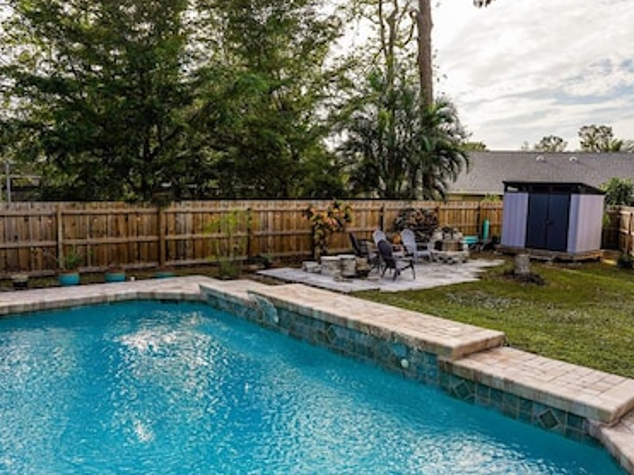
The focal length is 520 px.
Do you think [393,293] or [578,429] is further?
[393,293]

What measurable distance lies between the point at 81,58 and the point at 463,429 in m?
11.3

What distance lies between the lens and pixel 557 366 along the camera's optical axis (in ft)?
16.4

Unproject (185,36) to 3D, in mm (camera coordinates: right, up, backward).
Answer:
(-3118, 4783, -13011)

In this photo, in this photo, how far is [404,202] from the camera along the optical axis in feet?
47.9

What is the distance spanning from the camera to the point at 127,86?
11.5 metres

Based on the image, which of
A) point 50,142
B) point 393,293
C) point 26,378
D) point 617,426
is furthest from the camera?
point 50,142

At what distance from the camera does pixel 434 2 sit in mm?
21218

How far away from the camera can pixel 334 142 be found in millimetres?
15997

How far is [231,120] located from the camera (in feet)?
41.8

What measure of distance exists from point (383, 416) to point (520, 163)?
1240 inches

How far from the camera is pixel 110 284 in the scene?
968cm

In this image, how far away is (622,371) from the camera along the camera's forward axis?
16.2 ft

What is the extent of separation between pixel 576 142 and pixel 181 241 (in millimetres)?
67424

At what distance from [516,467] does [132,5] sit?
12038 mm

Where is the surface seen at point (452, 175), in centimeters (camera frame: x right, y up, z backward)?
(412, 187, -1580)

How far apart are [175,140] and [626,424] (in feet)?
37.8

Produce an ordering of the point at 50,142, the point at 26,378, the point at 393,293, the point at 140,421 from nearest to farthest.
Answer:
the point at 140,421 < the point at 26,378 < the point at 393,293 < the point at 50,142

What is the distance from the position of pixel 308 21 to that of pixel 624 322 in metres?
13.2

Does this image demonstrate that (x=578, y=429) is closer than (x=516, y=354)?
Yes

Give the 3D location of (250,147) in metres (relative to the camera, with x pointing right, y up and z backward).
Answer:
(-1.79, 2.43, -14.63)

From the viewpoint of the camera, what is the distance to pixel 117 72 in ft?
38.3

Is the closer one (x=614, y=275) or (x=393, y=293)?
(x=393, y=293)
